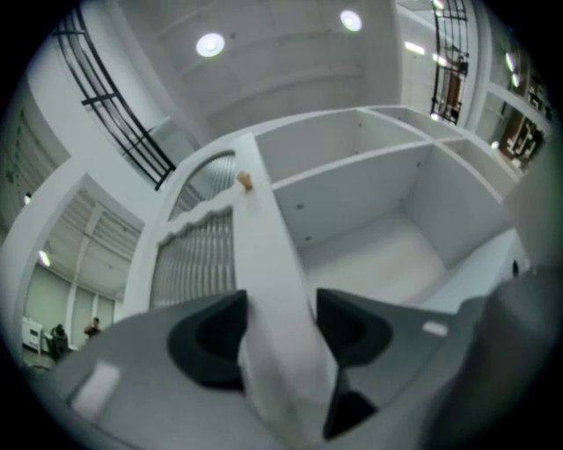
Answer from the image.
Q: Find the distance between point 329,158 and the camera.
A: Approximately 20 in
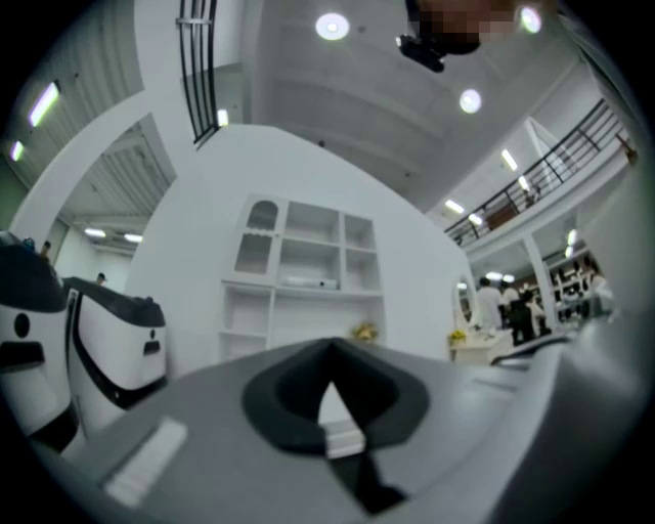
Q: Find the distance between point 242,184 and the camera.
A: Approximately 51 in
